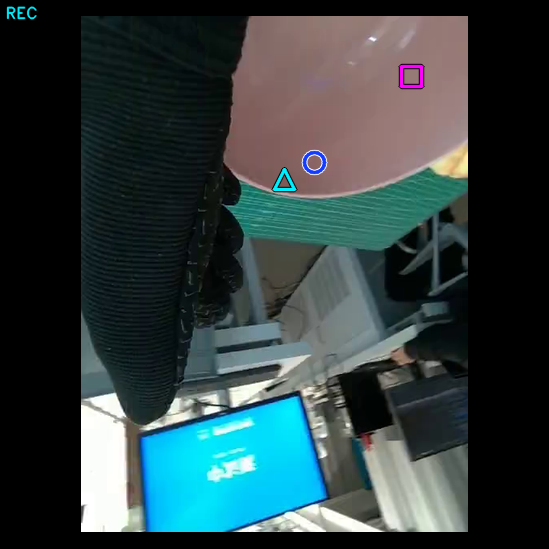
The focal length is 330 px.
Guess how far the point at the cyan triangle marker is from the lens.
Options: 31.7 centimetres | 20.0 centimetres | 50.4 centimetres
20.0 centimetres
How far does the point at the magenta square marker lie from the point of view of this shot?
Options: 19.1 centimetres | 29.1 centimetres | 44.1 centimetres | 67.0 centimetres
19.1 centimetres
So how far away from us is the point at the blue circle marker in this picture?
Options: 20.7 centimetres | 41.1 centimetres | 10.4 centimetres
20.7 centimetres
